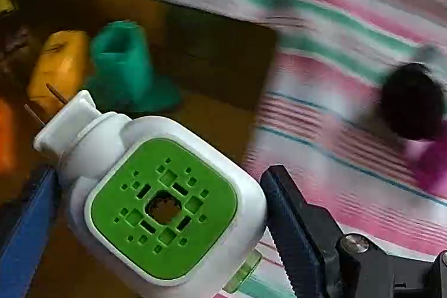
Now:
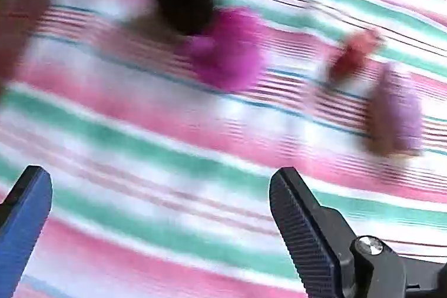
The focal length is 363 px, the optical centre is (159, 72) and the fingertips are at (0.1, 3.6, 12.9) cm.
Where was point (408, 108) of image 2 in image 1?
out of view
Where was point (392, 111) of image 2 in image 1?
out of view
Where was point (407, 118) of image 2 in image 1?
out of view
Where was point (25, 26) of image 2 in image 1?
[257, 119]
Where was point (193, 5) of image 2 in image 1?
[421, 113]
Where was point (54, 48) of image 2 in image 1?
[291, 148]
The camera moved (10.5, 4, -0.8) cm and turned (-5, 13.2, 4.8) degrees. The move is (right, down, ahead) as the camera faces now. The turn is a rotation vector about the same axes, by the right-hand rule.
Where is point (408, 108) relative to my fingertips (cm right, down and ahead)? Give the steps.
In image 1: out of view, so can't triangulate
Estimated depth ≈ 20.5 cm
Right of the camera ≈ 17.0 cm
Down from the camera ≈ 2.4 cm
Offset = (right, down, depth) − fingertips = (17.0, 2.4, 20.5) − (0.1, 3.6, 12.9) = (16.9, -1.2, 7.6) cm
Would closing now pinch that exact spot? no
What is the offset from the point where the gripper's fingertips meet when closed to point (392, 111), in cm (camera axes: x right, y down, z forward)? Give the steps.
In image 1: out of view, so can't triangulate
Estimated depth ≈ 20.9 cm
Right of the camera ≈ 15.8 cm
Down from the camera ≈ 2.6 cm
Offset = (right, down, depth) − fingertips = (15.8, 2.6, 20.9) − (0.1, 3.6, 12.9) = (15.7, -1.0, 8.0) cm
Would closing now pinch that exact spot? no
